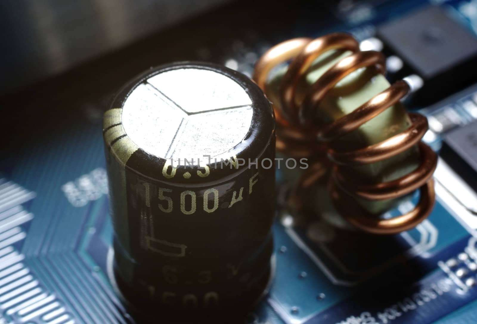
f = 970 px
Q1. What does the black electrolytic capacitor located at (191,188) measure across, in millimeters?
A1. 9 millimeters.

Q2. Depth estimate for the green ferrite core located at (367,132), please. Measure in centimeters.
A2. 6.0 centimeters.

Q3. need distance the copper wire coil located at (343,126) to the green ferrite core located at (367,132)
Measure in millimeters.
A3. 2 millimeters.

